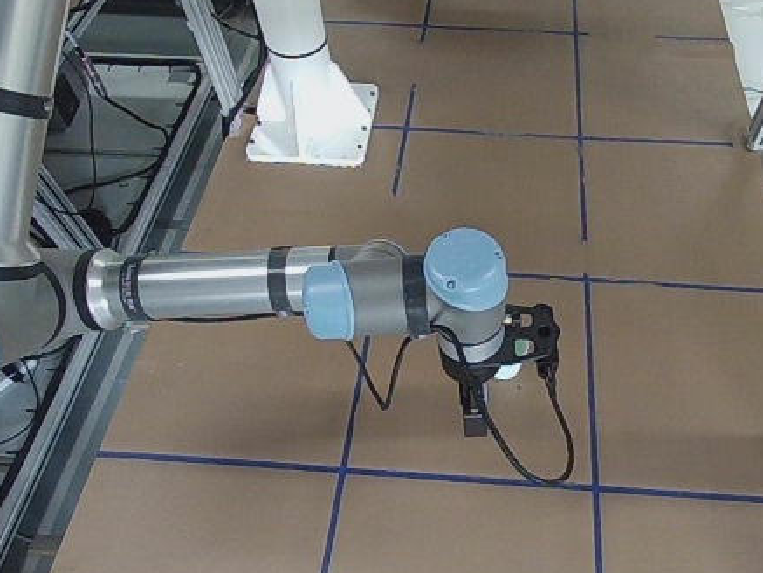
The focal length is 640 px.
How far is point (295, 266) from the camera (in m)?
0.721
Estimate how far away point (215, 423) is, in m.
1.067
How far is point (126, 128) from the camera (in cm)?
255.3
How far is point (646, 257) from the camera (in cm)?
127.0
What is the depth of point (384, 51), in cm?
164.4
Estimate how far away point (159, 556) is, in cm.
94.9
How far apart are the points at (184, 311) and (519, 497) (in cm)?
56.8
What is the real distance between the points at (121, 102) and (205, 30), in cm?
156.8
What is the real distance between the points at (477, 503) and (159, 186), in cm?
193.3
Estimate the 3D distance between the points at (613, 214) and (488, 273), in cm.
81.9
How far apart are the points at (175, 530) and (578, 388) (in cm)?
67.4
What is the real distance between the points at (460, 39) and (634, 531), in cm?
127.7
